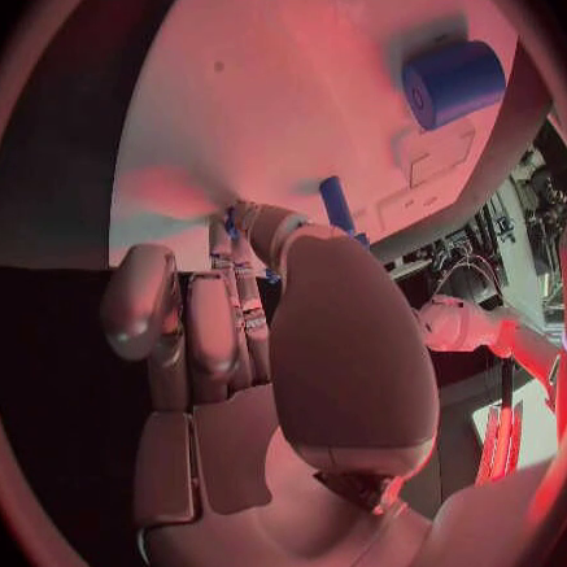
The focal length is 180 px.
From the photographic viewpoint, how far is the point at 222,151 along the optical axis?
7.7 centimetres

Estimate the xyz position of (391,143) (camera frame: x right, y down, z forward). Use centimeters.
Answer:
(8.2, -8.6, 10.2)

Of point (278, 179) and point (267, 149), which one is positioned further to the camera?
point (278, 179)

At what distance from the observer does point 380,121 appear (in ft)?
0.278

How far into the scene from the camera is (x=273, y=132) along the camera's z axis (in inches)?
3.09

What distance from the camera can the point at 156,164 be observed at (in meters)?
0.067

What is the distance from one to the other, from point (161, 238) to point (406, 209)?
11.61 inches

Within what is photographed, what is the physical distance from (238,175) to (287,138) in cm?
3.4

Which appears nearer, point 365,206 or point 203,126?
point 203,126

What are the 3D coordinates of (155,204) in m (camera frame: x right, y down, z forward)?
(-0.082, -0.040, 0.089)

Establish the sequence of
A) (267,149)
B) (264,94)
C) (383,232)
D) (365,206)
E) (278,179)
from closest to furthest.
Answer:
(264,94)
(267,149)
(278,179)
(365,206)
(383,232)

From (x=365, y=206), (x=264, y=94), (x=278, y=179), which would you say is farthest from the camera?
(x=365, y=206)

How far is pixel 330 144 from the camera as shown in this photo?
0.097 metres

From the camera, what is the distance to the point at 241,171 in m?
0.095

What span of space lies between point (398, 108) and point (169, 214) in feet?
0.542

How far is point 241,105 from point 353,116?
6.5 cm

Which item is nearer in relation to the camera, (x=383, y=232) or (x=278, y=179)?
(x=278, y=179)

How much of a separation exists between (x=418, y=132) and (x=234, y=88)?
12.8cm

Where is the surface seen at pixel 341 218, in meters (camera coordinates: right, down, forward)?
(0.038, -0.034, 0.108)

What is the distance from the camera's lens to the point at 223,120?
0.207 ft

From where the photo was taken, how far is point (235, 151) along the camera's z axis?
81 mm

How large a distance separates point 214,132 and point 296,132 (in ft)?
0.144

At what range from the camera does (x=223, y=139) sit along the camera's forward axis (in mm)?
72
